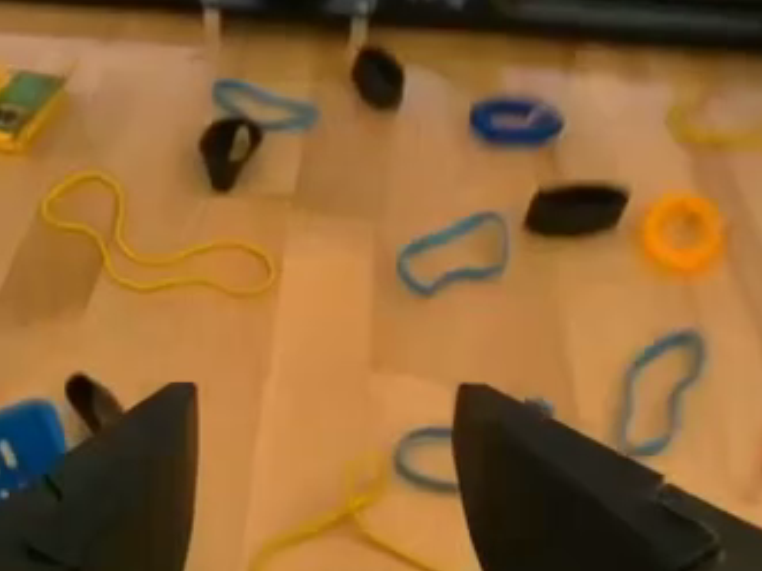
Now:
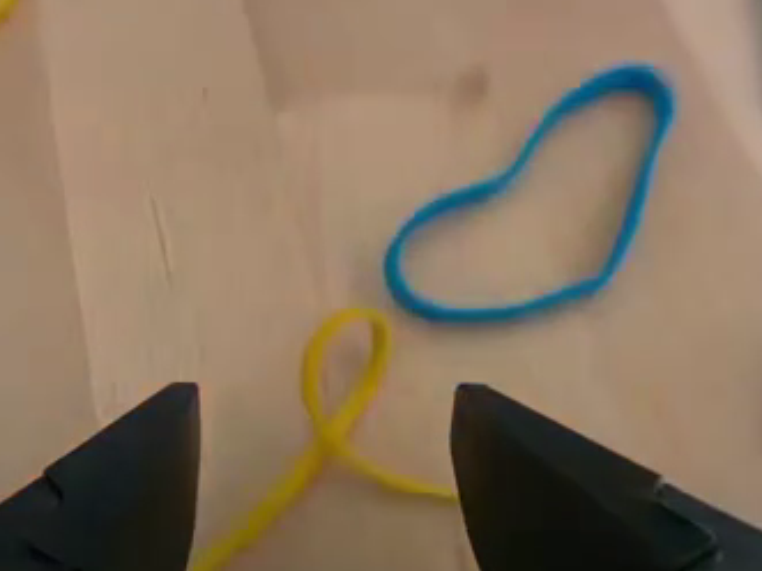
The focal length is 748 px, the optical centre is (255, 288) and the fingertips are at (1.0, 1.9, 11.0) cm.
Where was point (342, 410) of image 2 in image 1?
[358, 500]
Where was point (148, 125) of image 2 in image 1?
[311, 360]
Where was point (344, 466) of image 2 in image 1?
[351, 522]
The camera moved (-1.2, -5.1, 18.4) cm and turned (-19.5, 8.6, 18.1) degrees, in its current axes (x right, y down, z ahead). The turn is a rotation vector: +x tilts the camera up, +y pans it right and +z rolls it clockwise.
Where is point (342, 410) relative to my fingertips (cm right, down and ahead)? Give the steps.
In image 1: (358, 500)
Lens distortion: small
With the camera's turn undone = (358, 500) rotated by (19.5, -8.6, -18.1) degrees = (263, 220)
Parallax in y = 220 − 410 = -190 px
Pixels from centre = 220 − 288 = -68 px
Depth = (focal length × move down − pixels from centre × move ahead) ÷ parallax = (748 × (-5.1) − (-68) × 18.4) ÷ (-190) = (-3814.8 − (-1251.2)) ÷ (-190) = -2563.6 ÷ (-190) = 13.5 cm
Right of the camera = (x − centre x) × depth ÷ focal length = (342 − 255) × 13.5 ÷ 748 = 1.6 cm
Down from the camera = (y − centre y) × depth ÷ focal length = (410 − 288) × 13.5 ÷ 748 = 2.2 cm
From the fingertips = (right, down, depth) − fingertips = (1.6, 2.2, 13.5) − (1.0, 1.9, 11.0) = (0.6, 0.3, 2.5) cm
Between the fingers? no
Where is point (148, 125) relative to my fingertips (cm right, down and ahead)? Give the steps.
In image 1: (311, 360)
Lens distortion: small, but the point shifts too little to triangulate reliably
Depth by eye ≈ 16.1 cm
Right of the camera = (x − centre x) × depth ÷ focal length = (148 − 255) × 16.1 ÷ 748 = -2.3 cm
Down from the camera = (y − centre y) × depth ÷ focal length = (125 − 288) × 16.1 ÷ 748 = -3.5 cm
From the fingertips = (right, down, depth) − fingertips = (-2.3, -3.5, 16.1) − (1.0, 1.9, 11.0) = (-3.3, -5.4, 5.1) cm
Between the fingers? no
